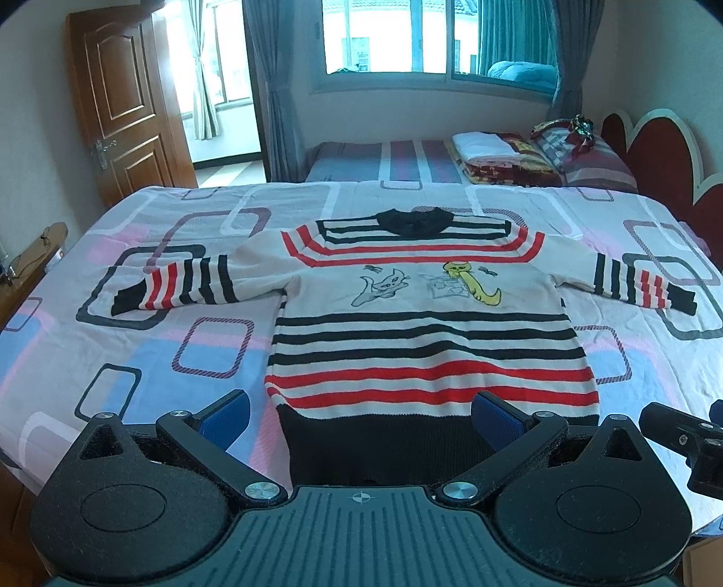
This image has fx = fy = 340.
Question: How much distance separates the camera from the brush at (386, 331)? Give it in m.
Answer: I can't spot any brush.

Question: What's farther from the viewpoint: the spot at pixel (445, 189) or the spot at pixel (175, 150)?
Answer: Farther: the spot at pixel (175, 150)

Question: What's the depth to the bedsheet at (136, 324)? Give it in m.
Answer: I'd estimate 0.491 m.

